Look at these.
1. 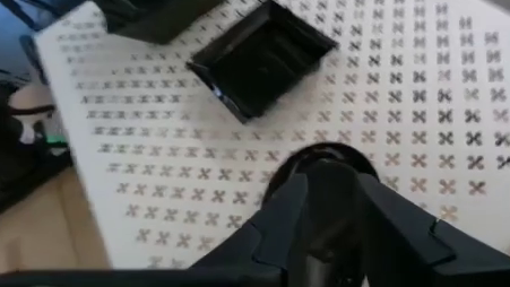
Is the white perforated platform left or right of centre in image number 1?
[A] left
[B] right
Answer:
B
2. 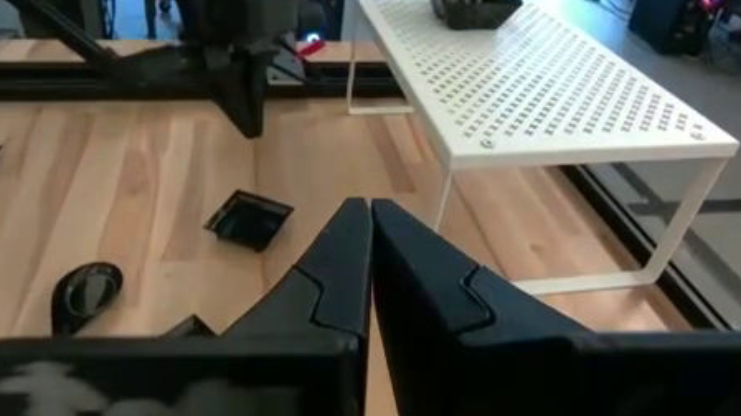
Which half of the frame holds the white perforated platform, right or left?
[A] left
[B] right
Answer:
B
